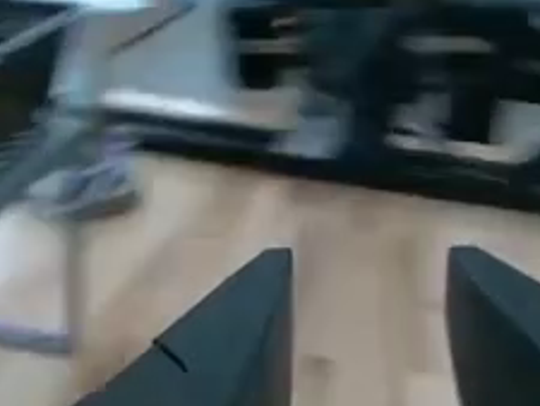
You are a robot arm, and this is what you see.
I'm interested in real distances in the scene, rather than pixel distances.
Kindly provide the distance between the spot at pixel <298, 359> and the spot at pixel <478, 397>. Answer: 38.3 cm.
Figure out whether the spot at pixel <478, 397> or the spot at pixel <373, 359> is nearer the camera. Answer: The spot at pixel <478, 397>.
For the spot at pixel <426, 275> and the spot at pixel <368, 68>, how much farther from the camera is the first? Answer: 7.8 cm.
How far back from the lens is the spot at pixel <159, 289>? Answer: 52.9 cm.
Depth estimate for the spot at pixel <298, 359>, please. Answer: 47.1 cm.
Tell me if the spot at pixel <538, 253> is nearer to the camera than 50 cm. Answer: No.
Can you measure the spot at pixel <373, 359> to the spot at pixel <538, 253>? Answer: 23.2 cm.
